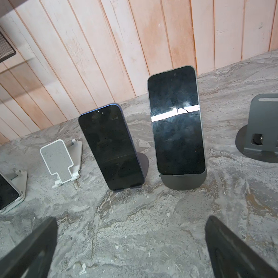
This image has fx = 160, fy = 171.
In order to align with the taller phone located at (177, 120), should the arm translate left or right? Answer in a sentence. With respect to the fingers, the taller phone located at (177, 120) is located on the right.
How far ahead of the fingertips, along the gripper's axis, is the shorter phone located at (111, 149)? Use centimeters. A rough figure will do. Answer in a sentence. In the pointing direction, the distance still to close between the jaws and the shorter phone located at (111, 149) is 16 centimeters.
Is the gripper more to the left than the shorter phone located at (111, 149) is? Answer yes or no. No
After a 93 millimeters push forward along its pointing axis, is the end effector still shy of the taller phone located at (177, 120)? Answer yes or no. Yes
